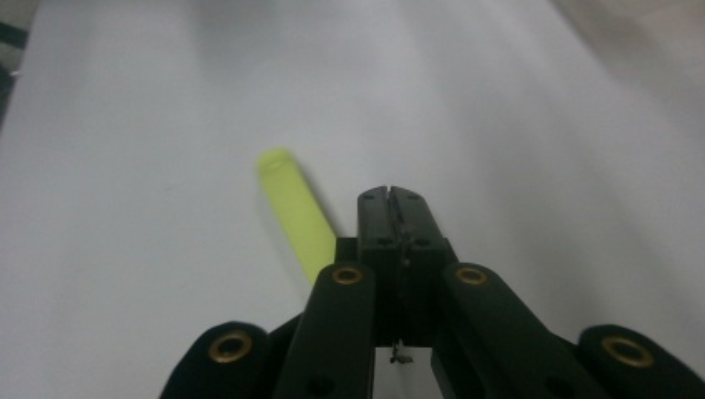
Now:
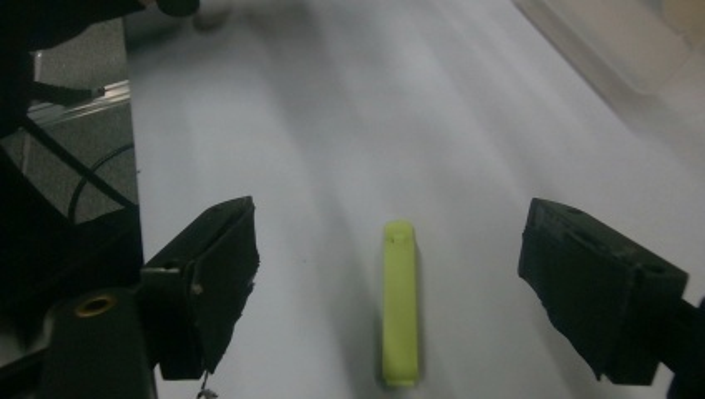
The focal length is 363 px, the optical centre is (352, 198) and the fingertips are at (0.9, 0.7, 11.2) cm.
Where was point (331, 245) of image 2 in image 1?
[203, 174]
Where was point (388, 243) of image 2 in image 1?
[265, 172]
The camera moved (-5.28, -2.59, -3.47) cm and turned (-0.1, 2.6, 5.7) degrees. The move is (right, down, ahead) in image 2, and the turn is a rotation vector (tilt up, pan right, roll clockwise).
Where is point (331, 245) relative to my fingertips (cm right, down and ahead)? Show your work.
Match in image 1: (203, 174)
Lens distortion: small
With the camera's turn undone = (203, 174) rotated by (0.1, -2.6, -5.7) degrees = (182, 189)
Shift in x = 182 - 331 = -149 px
Pixels from centre = 182 - 352 = -170 px
Depth = (focal length * move right - pixels from centre * move ahead) / shift = (363 * (-5.28) - (-170) * (-3.47)) / (-149) = (-1916.64 - 589.9) / (-149) = -2506.54 / (-149) = 16.8 cm
Right of the camera = (x - centre x) * depth / focal length = (331 - 352) * 16.8 / 363 = -1.0 cm
Down from the camera = (y - centre y) * depth / focal length = (245 - 198) * 16.8 / 363 = 2.2 cm
Offset = (right, down, depth) - fingertips = (-1.0, 2.2, 16.8) - (0.9, 0.7, 11.2) = (-1.9, 1.5, 5.6) cm
If I closed now, would that point be between the fingertips? no
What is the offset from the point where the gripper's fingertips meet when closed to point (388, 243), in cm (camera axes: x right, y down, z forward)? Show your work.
Match in image 1: (265, 172)
Lens distortion: small
With the camera's turn undone = (265, 172) rotated by (0.1, -2.6, -5.7) degrees = (245, 181)
Shift in x = 245 - 388 = -143 px
Pixels from centre = 245 - 352 = -107 px
Depth = (focal length * move right - pixels from centre * move ahead) / shift = (363 * (-5.28) - (-107) * (-3.47)) / (-143) = (-1916.64 - 371.29) / (-143) = -2287.93 / (-143) = 16.0 cm
Right of the camera = (x - centre x) * depth / focal length = (388 - 352) * 16.0 / 363 = 1.6 cm
Down from the camera = (y - centre y) * depth / focal length = (243 - 198) * 16.0 / 363 = 2.0 cm
Offset = (right, down, depth) - fingertips = (1.6, 2.0, 16.0) - (0.9, 0.7, 11.2) = (0.7, 1.3, 4.8) cm
If I closed now, would that point be between the fingertips? no
